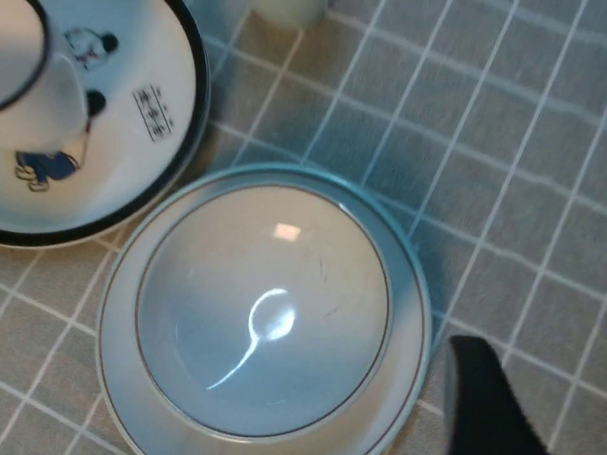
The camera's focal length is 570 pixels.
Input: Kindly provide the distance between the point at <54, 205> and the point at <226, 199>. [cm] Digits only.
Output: 12.0
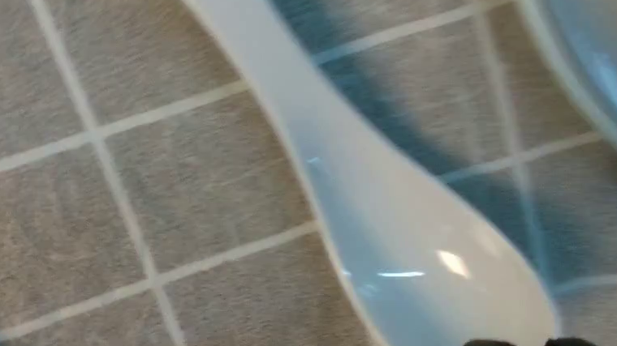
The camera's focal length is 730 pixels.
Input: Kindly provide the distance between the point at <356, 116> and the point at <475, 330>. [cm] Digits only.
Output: 6.0
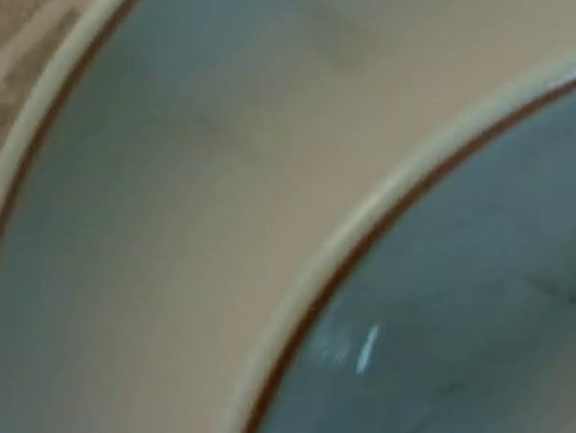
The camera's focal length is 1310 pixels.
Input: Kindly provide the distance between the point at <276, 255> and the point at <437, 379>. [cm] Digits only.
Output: 2.7
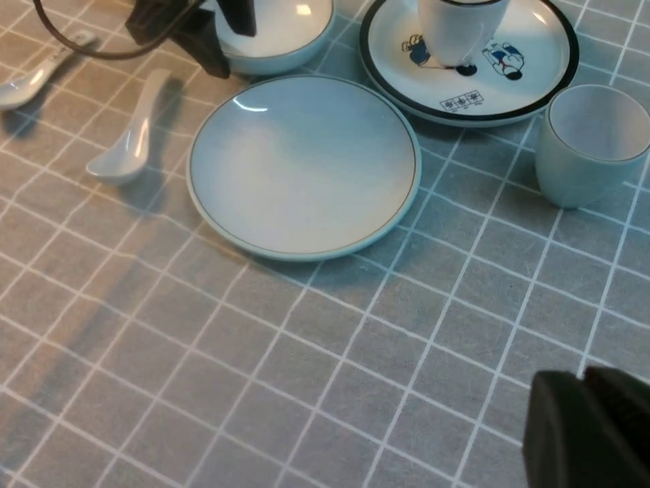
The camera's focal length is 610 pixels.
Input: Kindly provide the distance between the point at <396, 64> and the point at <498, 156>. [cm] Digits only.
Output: 12.8
